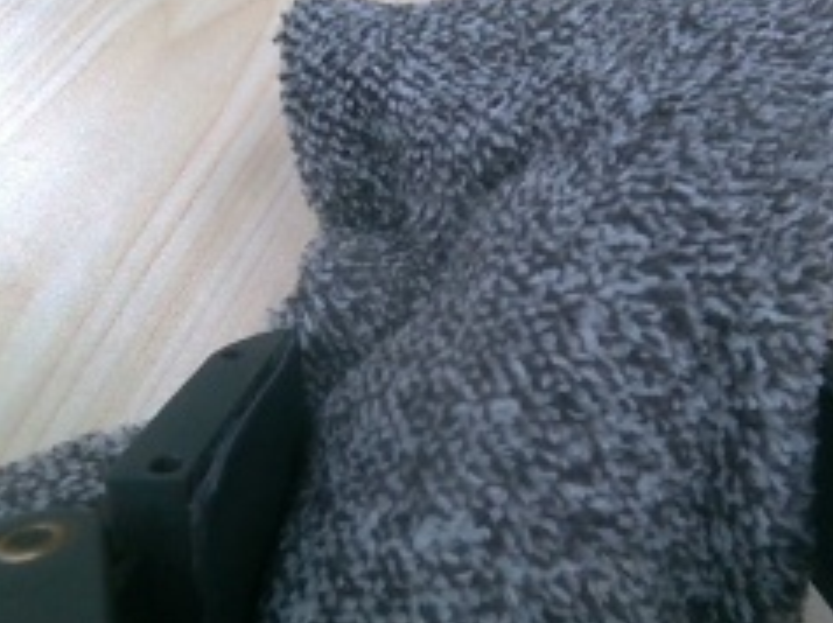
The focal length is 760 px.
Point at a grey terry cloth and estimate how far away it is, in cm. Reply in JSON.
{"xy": [596, 152], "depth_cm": 8.3}
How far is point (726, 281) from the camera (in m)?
0.075
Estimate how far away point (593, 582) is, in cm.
6.5
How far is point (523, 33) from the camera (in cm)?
9.4
